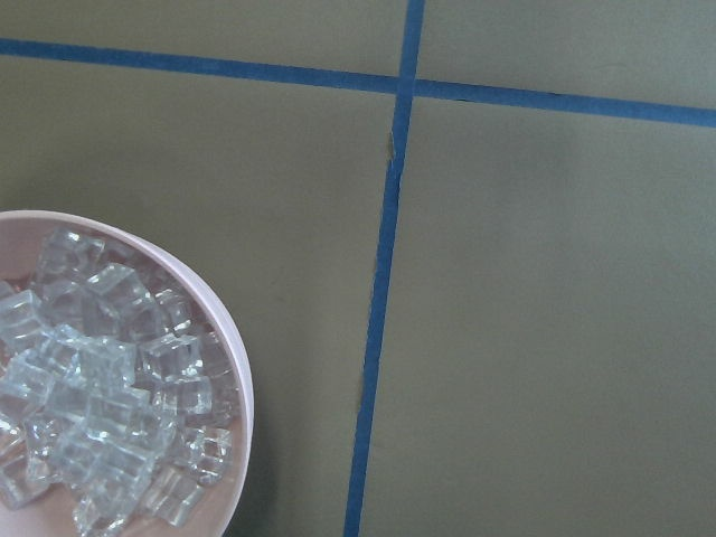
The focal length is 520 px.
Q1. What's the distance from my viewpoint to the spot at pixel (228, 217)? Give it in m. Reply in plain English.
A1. Relative to the camera, the spot at pixel (228, 217) sits at a depth of 0.327 m.

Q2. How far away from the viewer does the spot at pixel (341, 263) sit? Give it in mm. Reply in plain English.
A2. From the lens, the spot at pixel (341, 263) is about 326 mm away.

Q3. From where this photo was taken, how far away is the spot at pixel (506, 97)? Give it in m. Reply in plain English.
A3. From the viewpoint of this photo, the spot at pixel (506, 97) is 0.311 m away.

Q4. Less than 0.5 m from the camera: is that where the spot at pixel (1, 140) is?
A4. yep

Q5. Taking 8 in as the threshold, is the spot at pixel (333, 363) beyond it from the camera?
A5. yep

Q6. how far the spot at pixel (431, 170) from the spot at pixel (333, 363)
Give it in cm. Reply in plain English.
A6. Measured point to point, the spot at pixel (431, 170) and the spot at pixel (333, 363) are 13.6 cm apart.

